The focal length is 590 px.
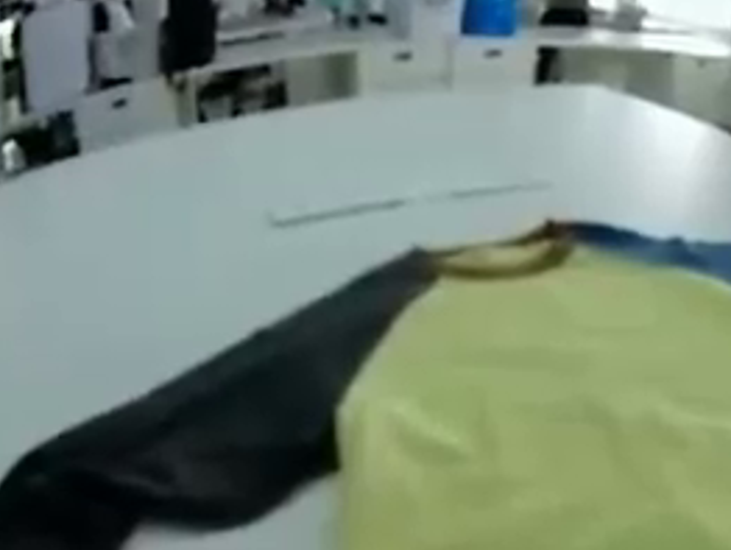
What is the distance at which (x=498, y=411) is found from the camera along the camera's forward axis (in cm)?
28.8

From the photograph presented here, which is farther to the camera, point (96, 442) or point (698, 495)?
point (96, 442)

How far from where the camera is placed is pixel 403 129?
860mm

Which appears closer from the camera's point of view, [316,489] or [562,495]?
[562,495]

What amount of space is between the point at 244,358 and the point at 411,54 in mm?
2232

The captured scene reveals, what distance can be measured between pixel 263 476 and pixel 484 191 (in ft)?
1.351

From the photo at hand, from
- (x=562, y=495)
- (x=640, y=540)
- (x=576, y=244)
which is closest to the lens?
(x=640, y=540)

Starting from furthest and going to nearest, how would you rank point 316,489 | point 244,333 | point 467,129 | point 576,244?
point 467,129 > point 576,244 > point 244,333 > point 316,489

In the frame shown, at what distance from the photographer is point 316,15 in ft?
17.487

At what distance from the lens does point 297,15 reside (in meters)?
5.413

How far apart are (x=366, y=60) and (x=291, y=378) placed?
7.262ft

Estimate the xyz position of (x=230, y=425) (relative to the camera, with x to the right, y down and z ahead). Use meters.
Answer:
(-0.075, 0.074, 0.303)

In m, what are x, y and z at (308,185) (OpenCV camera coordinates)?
(-0.068, -0.100, 0.668)

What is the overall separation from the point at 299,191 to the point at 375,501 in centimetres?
44.9

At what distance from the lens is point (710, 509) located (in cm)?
20.8

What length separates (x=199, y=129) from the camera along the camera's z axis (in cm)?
105.0

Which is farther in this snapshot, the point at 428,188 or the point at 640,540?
the point at 428,188

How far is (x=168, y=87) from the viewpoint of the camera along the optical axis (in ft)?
7.266

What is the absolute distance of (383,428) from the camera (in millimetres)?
286

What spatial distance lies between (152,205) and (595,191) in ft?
1.683

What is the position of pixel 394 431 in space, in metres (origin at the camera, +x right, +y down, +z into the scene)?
(0.013, 0.075, 0.284)

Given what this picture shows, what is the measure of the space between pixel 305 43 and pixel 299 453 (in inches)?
104.60

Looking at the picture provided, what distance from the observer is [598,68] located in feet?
9.340
